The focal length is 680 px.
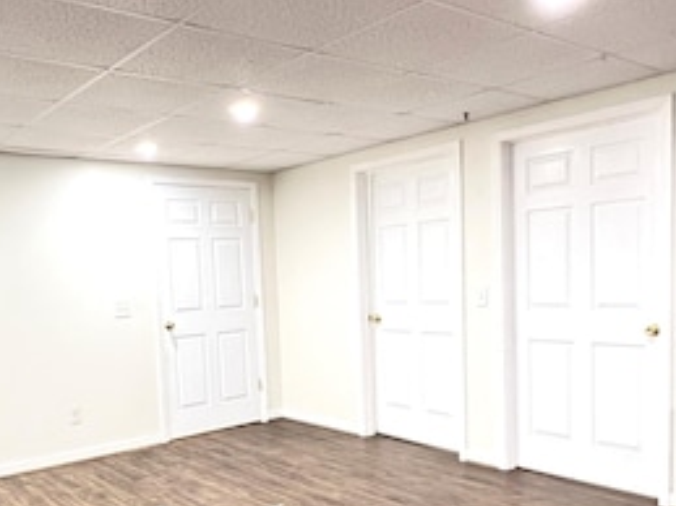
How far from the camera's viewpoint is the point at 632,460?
3938 millimetres

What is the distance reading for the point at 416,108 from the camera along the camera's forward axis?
419 centimetres

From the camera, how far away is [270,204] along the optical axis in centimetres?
622

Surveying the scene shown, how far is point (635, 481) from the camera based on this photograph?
392cm

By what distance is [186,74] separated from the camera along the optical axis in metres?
3.21

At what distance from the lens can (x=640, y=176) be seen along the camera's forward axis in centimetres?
394

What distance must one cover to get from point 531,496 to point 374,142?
2.70 m

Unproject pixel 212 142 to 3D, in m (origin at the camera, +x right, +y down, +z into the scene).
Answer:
(-0.89, -0.73, 4.74)

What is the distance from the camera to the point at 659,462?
149 inches

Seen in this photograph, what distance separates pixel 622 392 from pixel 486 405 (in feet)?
2.98

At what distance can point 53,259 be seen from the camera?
484 centimetres

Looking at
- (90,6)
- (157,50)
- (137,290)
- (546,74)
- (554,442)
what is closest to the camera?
(90,6)

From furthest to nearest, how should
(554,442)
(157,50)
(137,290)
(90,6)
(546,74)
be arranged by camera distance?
(137,290)
(554,442)
(546,74)
(157,50)
(90,6)

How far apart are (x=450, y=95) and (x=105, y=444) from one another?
11.6 ft

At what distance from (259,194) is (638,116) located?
321 centimetres

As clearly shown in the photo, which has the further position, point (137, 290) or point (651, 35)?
point (137, 290)

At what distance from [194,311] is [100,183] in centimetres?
128

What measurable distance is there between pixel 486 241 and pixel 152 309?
2.63 metres

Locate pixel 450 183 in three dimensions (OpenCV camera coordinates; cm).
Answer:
(75, -44, 491)

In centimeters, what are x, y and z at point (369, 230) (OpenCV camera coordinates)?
(22, -14, 553)

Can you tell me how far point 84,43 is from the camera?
272cm

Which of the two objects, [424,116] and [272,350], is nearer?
[424,116]
